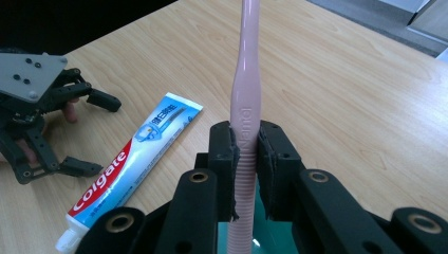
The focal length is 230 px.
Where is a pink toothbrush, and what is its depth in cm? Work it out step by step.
Location: (246, 91)
Endpoints: (231, 126), (258, 126)
Size in pixels = 258 − 231 = 27 px
Real size ≈ 1.1 cm
Depth = focal length × real size / size in pixels = 230 × 1.1 / 27 = 9.4 cm
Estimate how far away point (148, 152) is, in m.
0.261
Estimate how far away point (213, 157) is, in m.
0.077
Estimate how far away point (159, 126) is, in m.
0.281
